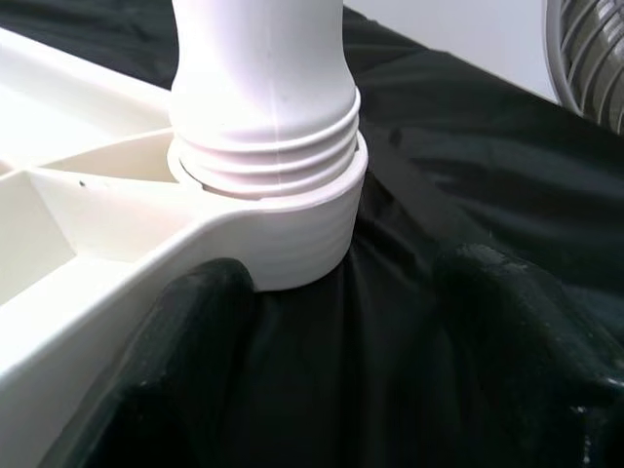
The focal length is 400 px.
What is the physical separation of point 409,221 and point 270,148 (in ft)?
0.240

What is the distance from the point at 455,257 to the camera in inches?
3.52

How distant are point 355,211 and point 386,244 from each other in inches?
1.09

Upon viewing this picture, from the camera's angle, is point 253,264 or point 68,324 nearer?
point 68,324

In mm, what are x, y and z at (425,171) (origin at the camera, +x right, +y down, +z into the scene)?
(49, -26, 173)

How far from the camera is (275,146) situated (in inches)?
3.49

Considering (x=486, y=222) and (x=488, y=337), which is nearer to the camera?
(x=488, y=337)

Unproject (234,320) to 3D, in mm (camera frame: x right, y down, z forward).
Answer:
(-17, 19, 85)

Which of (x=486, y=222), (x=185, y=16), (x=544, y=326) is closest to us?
(x=544, y=326)

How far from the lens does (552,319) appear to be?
2.43 inches

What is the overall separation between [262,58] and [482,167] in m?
0.122

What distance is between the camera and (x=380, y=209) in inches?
5.90

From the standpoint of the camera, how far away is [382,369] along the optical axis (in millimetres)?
105

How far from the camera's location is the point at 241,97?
0.088 metres

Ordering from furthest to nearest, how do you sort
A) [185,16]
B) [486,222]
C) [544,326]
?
[486,222]
[185,16]
[544,326]

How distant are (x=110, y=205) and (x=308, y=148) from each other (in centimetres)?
6.1

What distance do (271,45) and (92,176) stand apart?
0.064 metres

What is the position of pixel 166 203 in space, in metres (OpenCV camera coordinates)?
(-0.038, -0.007, 0.102)

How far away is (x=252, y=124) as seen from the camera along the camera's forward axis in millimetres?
88

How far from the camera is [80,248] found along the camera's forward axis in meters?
0.133

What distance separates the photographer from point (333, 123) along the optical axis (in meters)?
0.094
